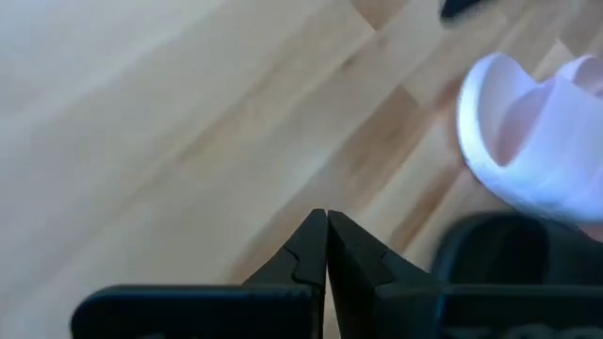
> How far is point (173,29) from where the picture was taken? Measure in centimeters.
20.4
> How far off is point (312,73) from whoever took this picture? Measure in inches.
8.9
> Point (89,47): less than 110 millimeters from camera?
No.
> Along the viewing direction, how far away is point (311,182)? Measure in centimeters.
21.0
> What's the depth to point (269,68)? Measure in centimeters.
21.8
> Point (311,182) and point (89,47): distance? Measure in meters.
0.163
